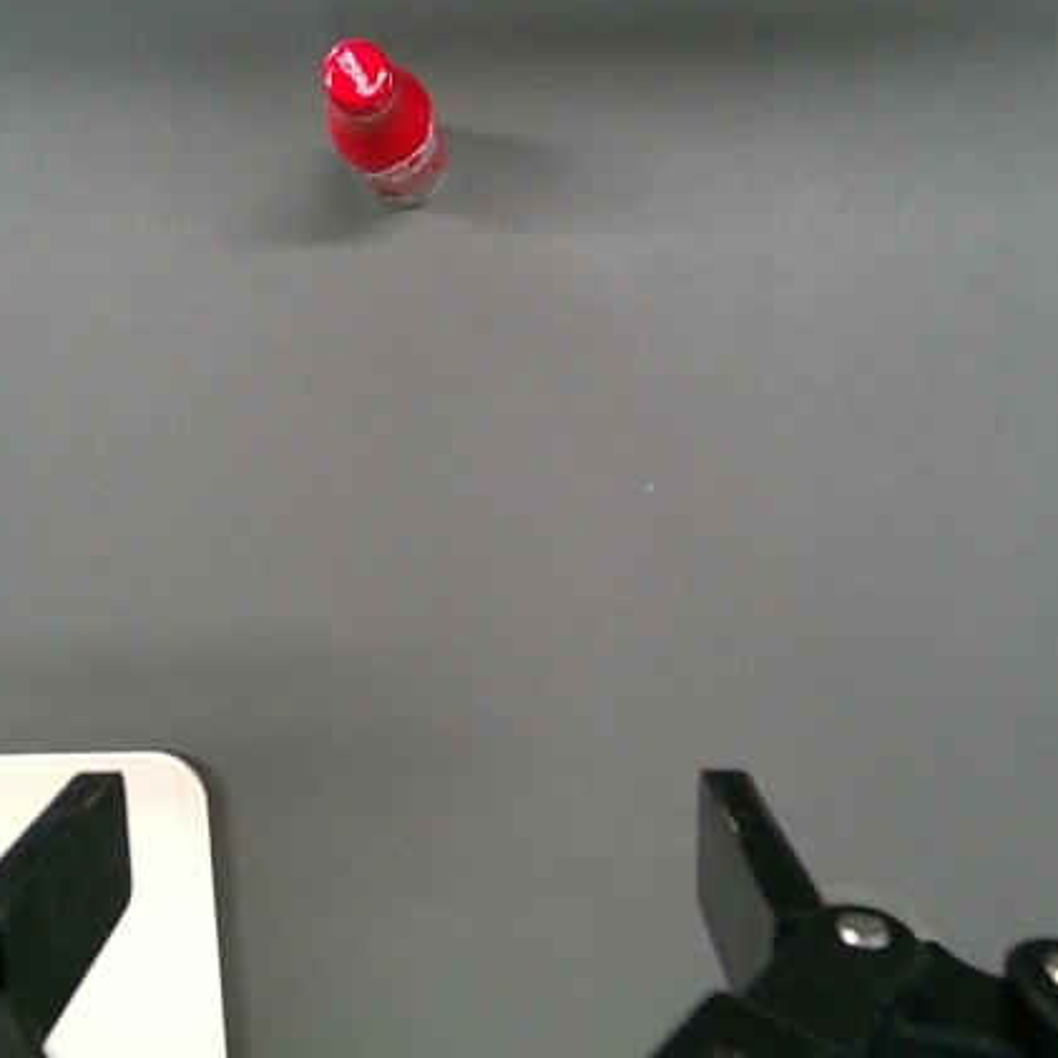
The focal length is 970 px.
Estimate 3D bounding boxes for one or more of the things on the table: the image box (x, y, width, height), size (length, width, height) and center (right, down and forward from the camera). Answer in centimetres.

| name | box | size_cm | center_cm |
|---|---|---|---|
| red bottle | [324, 40, 123, 166] | [4.9, 4.7, 16.3] | [-6.7, -19.5, 47.9] |

